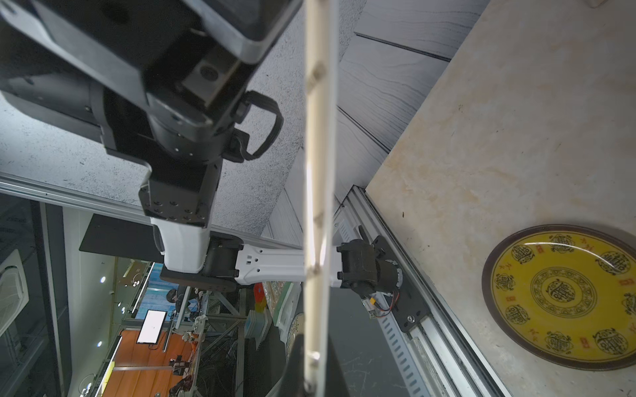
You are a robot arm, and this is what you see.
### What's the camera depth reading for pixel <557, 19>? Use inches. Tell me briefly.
Approximately 13.5 inches.

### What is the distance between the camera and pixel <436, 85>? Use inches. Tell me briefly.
Depth: 20.1 inches.

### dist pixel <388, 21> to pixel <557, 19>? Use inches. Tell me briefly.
Best guess: 10.6 inches.

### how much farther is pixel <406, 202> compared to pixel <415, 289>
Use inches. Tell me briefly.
It's 3.2 inches deeper.

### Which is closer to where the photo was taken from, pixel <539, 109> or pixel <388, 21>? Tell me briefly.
Pixel <539, 109> is the nearer one.

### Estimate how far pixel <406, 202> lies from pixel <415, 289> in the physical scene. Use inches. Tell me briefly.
~7.0 inches

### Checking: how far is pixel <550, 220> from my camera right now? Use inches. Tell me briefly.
Its depth is about 11.5 inches.

